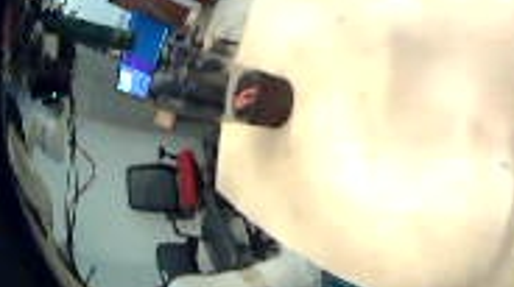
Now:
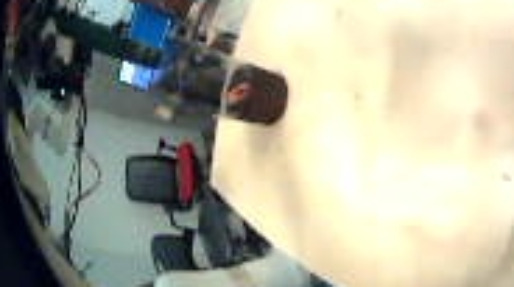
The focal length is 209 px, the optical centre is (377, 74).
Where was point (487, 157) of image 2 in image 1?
[486, 150]
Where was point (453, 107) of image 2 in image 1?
[453, 104]
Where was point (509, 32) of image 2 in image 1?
[503, 31]
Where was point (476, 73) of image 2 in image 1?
[473, 72]
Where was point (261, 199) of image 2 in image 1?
[268, 201]
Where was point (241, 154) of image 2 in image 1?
[248, 157]
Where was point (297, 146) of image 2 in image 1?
[303, 147]
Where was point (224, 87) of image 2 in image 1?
[229, 92]
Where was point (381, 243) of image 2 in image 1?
[388, 237]
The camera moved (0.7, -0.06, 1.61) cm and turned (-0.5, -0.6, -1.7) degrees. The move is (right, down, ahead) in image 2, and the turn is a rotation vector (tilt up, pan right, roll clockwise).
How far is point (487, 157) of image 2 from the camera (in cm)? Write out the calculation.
Match in image 1: (486, 150)
Lens distortion: too large to triangulate
Depth ≈ 22.0 cm
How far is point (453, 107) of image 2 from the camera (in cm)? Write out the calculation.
Match in image 1: (453, 104)
Lens distortion: small
Without the rotation = (453, 104) rotated by (0.5, 0.6, 1.7) degrees = (454, 105)
Parallax in y = 105 − 107 = -2 px, too small to triangulate
Depth ≈ 25.8 cm
